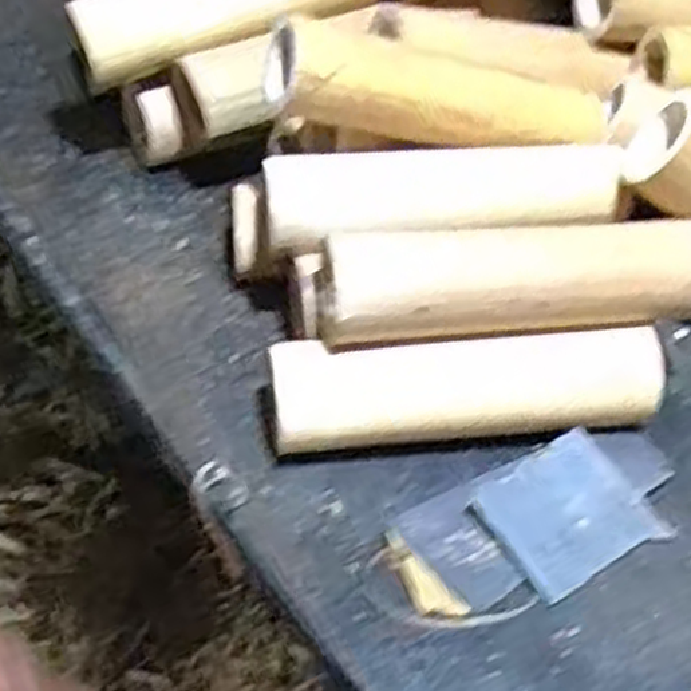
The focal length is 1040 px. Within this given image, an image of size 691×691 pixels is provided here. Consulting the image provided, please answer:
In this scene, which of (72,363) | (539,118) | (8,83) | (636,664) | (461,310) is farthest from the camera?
(72,363)

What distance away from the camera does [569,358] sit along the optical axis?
1.572 ft

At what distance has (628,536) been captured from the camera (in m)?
0.46

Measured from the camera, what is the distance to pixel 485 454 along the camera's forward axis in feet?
1.60

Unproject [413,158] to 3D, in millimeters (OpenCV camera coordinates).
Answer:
(34, -93, 524)

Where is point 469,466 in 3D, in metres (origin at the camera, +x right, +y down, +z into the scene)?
(0.058, 0.057, 0.483)

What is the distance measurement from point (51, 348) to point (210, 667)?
333 millimetres

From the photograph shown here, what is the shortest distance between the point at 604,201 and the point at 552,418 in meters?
0.12

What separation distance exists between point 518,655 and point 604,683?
0.119 ft

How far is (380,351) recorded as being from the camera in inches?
18.60

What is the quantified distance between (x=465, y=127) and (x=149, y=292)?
18.6cm

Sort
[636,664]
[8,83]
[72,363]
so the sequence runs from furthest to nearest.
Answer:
[72,363], [8,83], [636,664]

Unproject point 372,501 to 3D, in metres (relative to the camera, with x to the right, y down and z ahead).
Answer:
(0.013, 0.070, 0.468)

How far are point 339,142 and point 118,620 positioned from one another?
0.61 metres

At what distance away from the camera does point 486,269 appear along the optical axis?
458 millimetres

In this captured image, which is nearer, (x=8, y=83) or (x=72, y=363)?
(x=8, y=83)

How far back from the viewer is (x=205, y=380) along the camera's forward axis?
1.716 ft

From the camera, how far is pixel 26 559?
95.6 centimetres

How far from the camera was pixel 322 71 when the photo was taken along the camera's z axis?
47.7 centimetres

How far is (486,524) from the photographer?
455mm

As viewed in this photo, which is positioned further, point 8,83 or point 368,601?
point 8,83

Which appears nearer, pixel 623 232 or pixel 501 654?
pixel 501 654

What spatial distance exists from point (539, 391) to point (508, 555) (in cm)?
8.0
